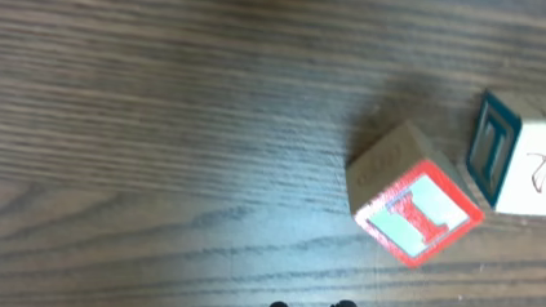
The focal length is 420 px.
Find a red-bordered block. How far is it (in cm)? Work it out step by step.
Position in the image: (421, 214)
Endpoints: (383, 244), (457, 186)
Size in the image = sqrt((457 - 383)^2 + (244 - 186)^2) = 94 px
True size: about 2.9 cm
Depth = focal length * true size / size in the image = 420 * 2.9 / 94 = 13.0 cm
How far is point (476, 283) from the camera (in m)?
0.180
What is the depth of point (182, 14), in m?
0.128
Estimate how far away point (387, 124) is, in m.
0.145
